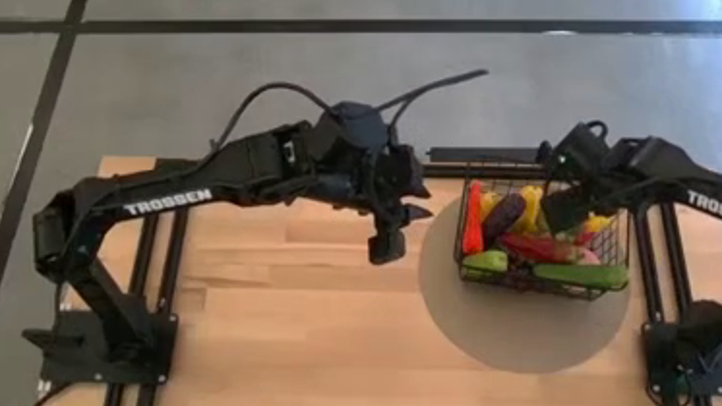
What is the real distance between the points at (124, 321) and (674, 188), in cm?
76.4
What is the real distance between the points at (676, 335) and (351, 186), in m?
0.557
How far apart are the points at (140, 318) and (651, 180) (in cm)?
73.0
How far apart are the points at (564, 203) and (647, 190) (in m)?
0.185
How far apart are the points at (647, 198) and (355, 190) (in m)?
0.368
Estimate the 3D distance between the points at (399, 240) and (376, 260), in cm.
4.1
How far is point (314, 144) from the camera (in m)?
0.679
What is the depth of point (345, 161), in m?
0.685
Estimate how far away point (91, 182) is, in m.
0.656
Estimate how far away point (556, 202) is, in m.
0.945
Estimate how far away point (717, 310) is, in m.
0.895
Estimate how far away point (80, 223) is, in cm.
64.9
